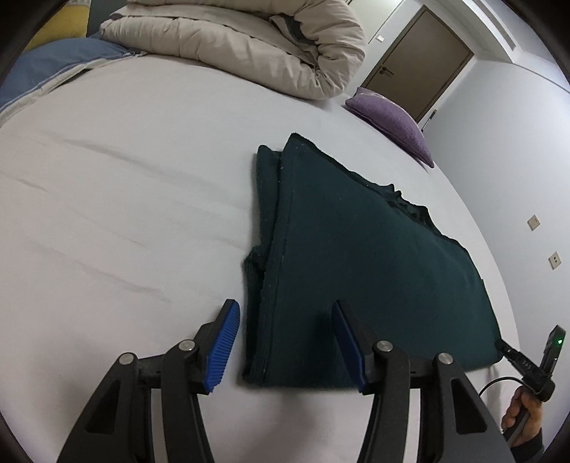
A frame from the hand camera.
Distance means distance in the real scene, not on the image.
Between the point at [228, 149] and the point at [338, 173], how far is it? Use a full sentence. Measured point to point, the point at [338, 173] and the point at [228, 149] are 12.4 cm apart.
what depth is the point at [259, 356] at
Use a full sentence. By my estimate, the point at [259, 356] is 10.4 cm from the camera.
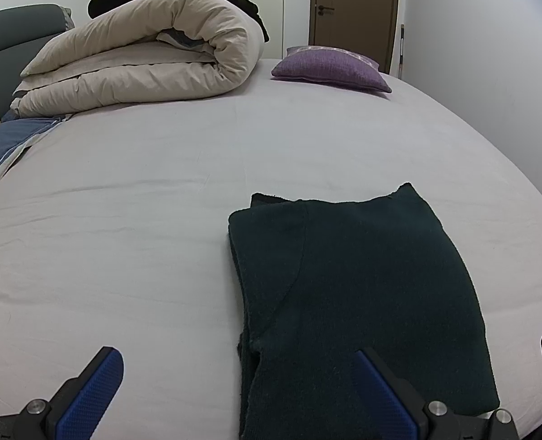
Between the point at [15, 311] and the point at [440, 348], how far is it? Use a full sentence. Measured point to point, the point at [440, 348] and the point at [15, 311] are 42.4 cm apart.
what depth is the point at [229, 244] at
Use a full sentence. By my estimate, the point at [229, 244] is 28.6 cm from the camera.
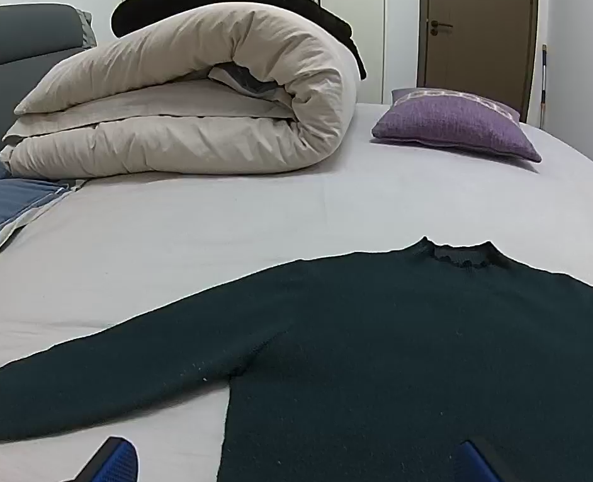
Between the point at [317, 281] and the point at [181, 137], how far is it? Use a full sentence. Measured point to point, the point at [181, 137] and the point at [317, 281] are 45.7 cm apart.
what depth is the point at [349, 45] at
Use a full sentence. By my estimate, the point at [349, 45] is 115.3 cm from the camera.
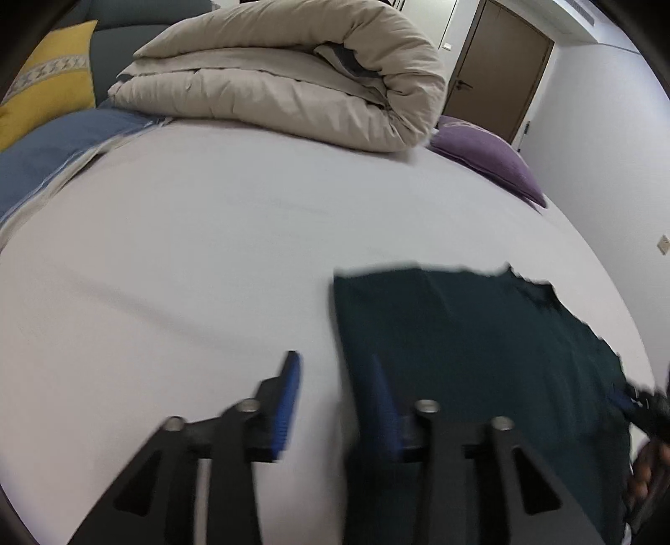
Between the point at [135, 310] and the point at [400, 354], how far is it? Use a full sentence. Measured point to point, the point at [400, 354] and the point at [135, 310] are 20.0 cm apart.
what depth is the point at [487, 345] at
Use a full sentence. By my estimate, the point at [487, 345] is 19.0 cm from the camera.
